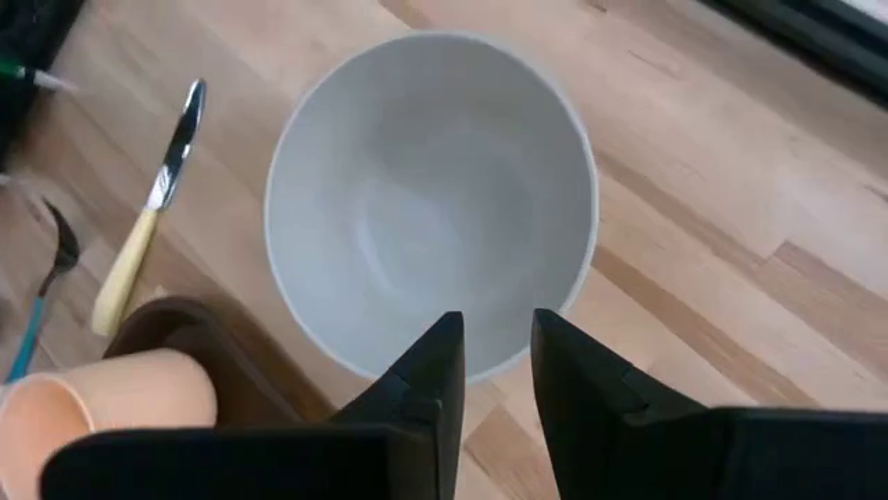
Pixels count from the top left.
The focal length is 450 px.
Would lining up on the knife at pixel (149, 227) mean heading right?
no
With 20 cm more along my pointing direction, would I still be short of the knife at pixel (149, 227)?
yes
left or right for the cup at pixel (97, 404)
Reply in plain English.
Left, as far as I can tell.
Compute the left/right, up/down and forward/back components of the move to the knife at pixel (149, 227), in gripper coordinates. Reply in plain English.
It's 24.7 cm to the left, 4.8 cm down and 23.5 cm forward in the gripper's frame.
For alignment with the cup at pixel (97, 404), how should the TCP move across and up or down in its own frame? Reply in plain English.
The in-plane displacement from the gripper axis to the cup at pixel (97, 404) amounts to 21.1 cm to the left and 11.3 cm down.
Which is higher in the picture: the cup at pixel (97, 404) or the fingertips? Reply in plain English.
In the picture, the fingertips appear higher than the cup at pixel (97, 404).
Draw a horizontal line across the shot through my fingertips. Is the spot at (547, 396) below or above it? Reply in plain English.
In the shot, the spot at (547, 396) is below the fingertips.
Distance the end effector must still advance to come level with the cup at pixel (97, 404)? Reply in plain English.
I'd say 10.8 cm.
